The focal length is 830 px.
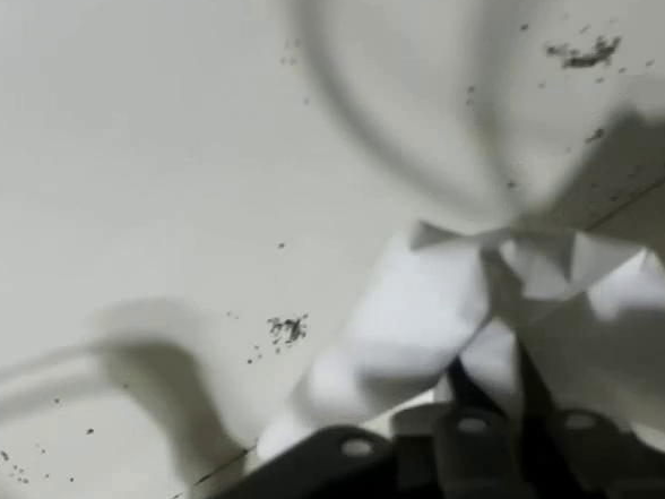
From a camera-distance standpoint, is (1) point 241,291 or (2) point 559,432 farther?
(1) point 241,291

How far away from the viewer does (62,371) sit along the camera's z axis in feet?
0.834

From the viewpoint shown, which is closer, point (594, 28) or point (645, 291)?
point (645, 291)

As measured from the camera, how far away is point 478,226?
24.1cm

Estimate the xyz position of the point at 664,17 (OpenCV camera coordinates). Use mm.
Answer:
(84, -58, 212)

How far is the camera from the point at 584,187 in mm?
236

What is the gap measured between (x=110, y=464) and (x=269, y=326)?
7.9cm

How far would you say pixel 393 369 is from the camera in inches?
5.80

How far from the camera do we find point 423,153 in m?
0.226

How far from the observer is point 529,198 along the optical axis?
237mm

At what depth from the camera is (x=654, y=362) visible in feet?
0.492

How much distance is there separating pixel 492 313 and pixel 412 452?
0.107 ft

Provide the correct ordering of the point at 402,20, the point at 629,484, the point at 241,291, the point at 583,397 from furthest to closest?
the point at 241,291 > the point at 402,20 > the point at 583,397 > the point at 629,484

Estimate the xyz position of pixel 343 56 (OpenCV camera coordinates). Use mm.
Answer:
(3, -48, 209)

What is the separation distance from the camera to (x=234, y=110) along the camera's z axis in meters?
0.214

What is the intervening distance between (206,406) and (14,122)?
10.9 centimetres

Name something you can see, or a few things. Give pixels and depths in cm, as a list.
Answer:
- white napkin [414,310]: 14.6 cm

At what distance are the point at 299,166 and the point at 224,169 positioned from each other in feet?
0.065
